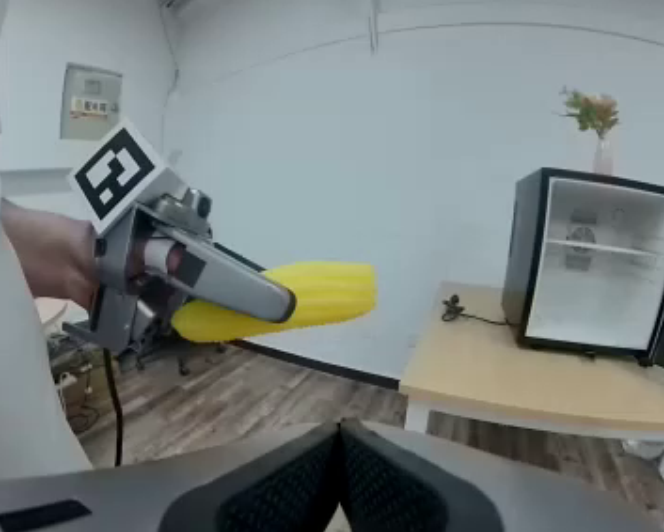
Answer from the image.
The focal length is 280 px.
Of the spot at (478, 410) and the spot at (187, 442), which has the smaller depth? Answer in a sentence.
In the depth comparison of the spot at (478, 410) and the spot at (187, 442), the closer one is the spot at (478, 410).
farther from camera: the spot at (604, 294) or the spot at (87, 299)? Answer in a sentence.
Between the spot at (604, 294) and the spot at (87, 299), the more distant from the lens is the spot at (604, 294).
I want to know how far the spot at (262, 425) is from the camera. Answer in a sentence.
The distance between the lens and the spot at (262, 425) is 139.0 centimetres.
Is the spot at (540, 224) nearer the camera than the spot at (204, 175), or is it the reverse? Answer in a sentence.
Of the two, the spot at (540, 224) and the spot at (204, 175), the one nearest the camera is the spot at (540, 224).
